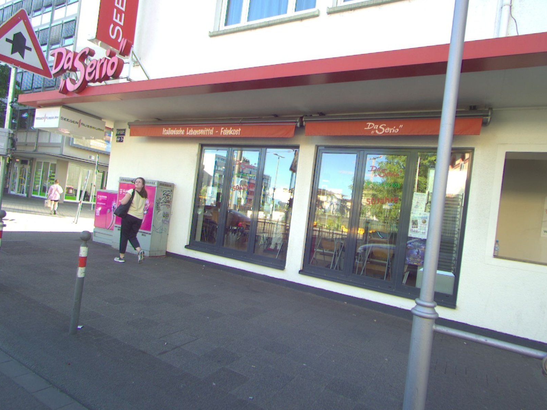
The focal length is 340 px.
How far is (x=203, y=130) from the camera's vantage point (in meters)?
7.41

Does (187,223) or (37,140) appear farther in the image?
(37,140)

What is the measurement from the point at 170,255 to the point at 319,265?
11.7ft

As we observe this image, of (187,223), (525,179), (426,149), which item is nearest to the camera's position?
(426,149)

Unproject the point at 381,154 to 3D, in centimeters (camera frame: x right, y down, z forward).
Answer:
(188, -84, 584)

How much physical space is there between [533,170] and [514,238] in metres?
1.30

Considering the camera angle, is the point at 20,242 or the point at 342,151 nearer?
the point at 342,151

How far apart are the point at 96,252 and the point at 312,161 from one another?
210 inches

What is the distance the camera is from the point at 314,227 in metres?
6.48

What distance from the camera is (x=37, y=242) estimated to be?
8.25 metres

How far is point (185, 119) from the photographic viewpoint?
8241 millimetres

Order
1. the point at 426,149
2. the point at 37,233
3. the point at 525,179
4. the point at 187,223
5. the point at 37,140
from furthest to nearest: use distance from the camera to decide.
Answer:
the point at 37,140
the point at 37,233
the point at 187,223
the point at 525,179
the point at 426,149

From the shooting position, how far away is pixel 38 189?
27130 mm

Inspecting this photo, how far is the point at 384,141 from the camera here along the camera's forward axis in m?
5.79

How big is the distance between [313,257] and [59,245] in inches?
239

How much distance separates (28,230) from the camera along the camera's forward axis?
10.3m

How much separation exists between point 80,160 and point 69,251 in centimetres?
1945

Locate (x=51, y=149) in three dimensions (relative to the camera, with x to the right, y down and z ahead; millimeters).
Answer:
(-16547, -4009, 25894)

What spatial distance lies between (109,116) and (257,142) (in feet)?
15.2

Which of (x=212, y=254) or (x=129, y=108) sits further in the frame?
(x=129, y=108)

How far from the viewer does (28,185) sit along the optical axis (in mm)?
26668

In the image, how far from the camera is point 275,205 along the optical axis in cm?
1818

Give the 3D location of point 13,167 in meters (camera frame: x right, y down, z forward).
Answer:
(-21.53, -2.96, 28.75)
